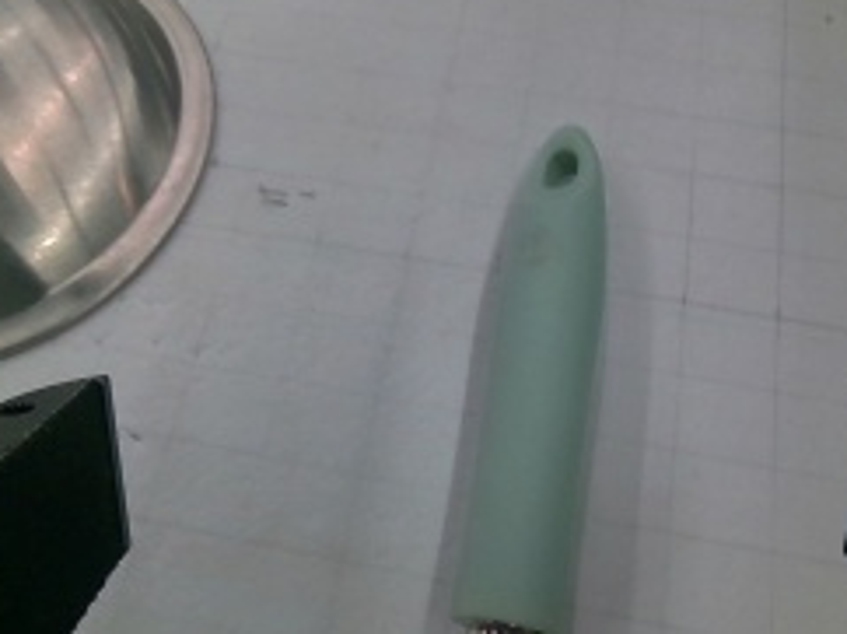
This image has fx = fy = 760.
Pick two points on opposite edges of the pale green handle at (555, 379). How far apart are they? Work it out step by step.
Physical span ≈ 2.3 cm
Edge pixels: (488, 371), (592, 384)
Span in pixels = √((592 − 488)² + (384 − 371)²) = 105 px
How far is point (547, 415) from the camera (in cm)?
15.8
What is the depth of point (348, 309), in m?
0.195
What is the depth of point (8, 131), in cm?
21.0
